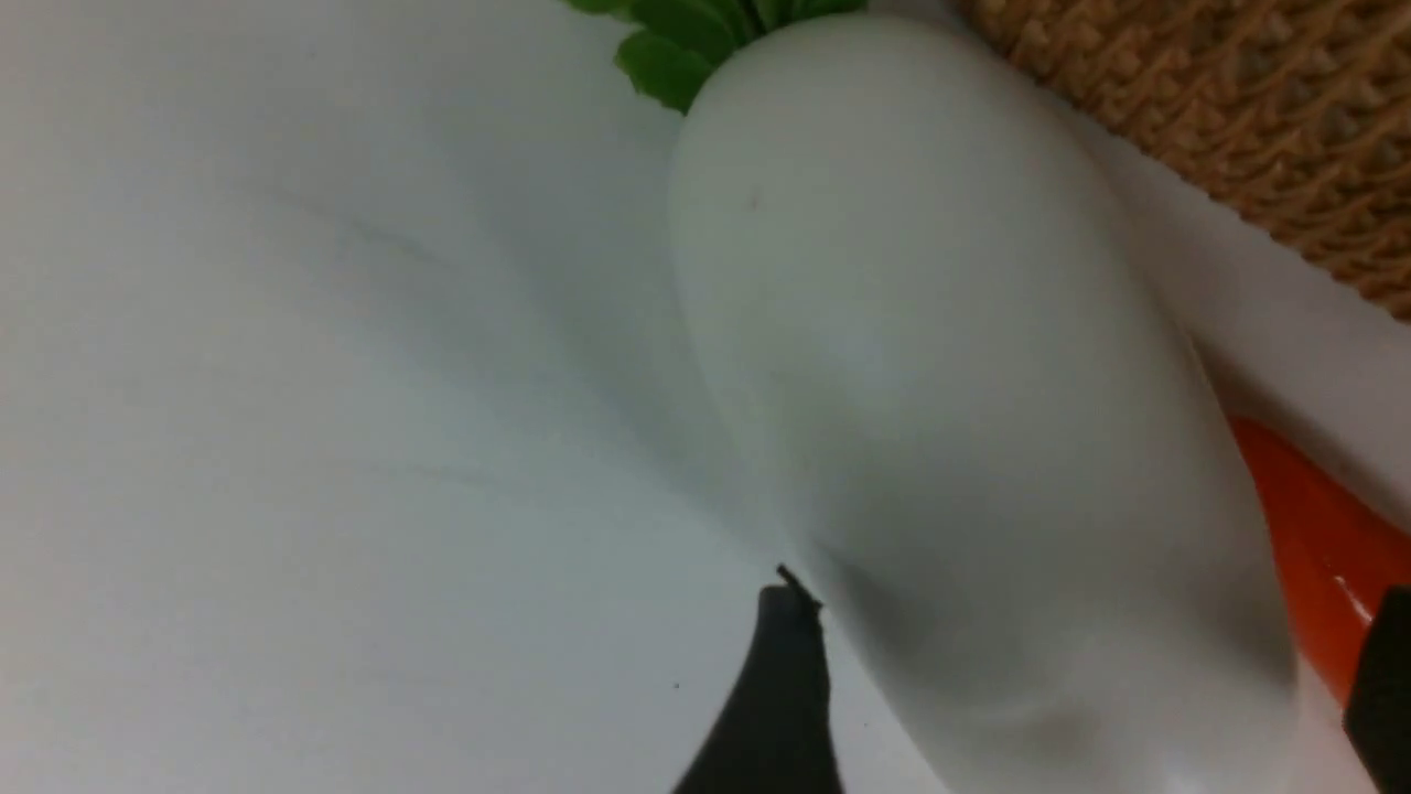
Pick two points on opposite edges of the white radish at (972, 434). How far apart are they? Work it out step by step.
Actual size ~ 5.7 cm
Edges: (776, 520), (1190, 341)
Size in pixels = sqrt((1190 - 776)**2 + (520 - 341)**2) = 451 px
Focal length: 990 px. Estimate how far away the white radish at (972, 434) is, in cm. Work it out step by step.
Depth = focal length * actual size / size in pixels = 990 * 5.7 / 451 = 12.5 cm
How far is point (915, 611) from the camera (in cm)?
11.9
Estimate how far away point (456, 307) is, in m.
0.148
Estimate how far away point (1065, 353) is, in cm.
11.5
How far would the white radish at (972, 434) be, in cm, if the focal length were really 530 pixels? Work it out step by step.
Depth = focal length * actual size / size in pixels = 530 * 5.7 / 451 = 6.7 cm
